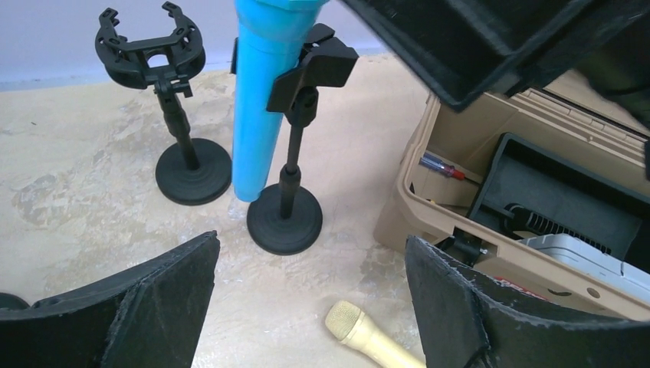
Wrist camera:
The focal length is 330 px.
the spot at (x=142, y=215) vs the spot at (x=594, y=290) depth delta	0.125 m.
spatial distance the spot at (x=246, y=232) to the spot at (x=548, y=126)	0.441 m.
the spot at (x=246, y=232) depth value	0.471 m.
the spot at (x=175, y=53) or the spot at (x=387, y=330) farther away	The spot at (x=387, y=330).
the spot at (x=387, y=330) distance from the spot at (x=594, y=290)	0.239 m.
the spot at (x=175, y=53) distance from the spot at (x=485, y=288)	0.373 m.
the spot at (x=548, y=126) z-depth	0.440 m.
